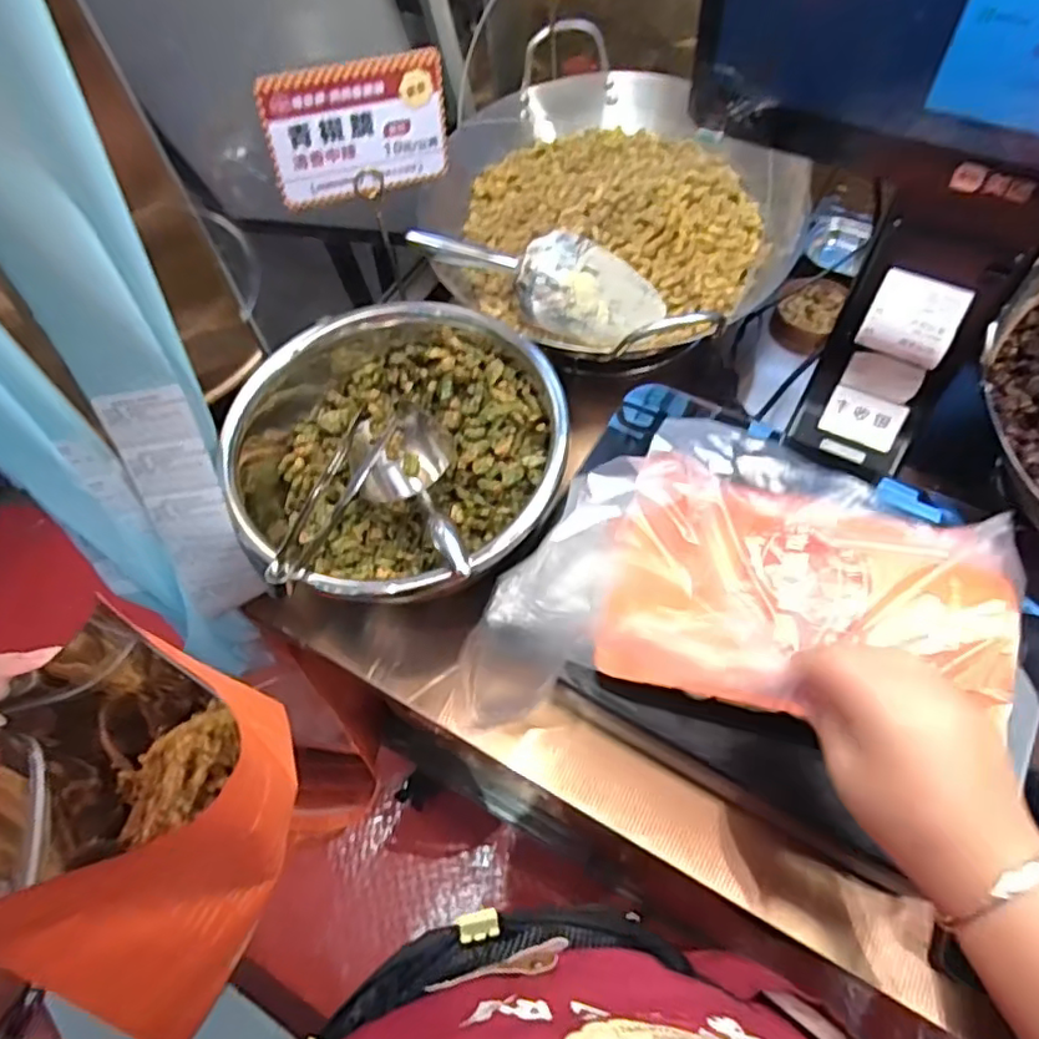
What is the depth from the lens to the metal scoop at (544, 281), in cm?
67.5
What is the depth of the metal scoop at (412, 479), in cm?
59.7
